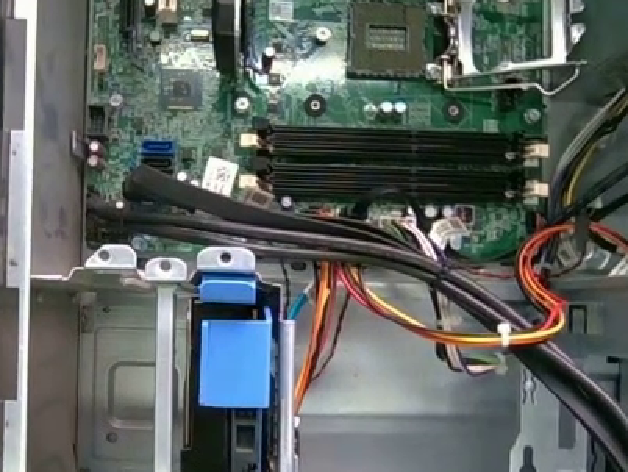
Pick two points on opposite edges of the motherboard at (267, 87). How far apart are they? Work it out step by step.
Actual size: about 23.6 cm
Endpoints: (88, 85), (530, 90)
Apparent size = sqrt((530 - 88)^2 + (90 - 85)^2) = 442 px
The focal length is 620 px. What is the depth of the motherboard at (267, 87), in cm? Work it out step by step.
Depth = focal length * actual size / apparent size = 620 * 23.6 / 442 = 33.1 cm
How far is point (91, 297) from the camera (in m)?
0.33
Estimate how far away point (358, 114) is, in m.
0.33
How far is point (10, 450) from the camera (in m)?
0.17
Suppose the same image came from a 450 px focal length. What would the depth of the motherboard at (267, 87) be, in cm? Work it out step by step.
Depth = focal length * actual size / apparent size = 450 * 23.6 / 442 = 24.0 cm
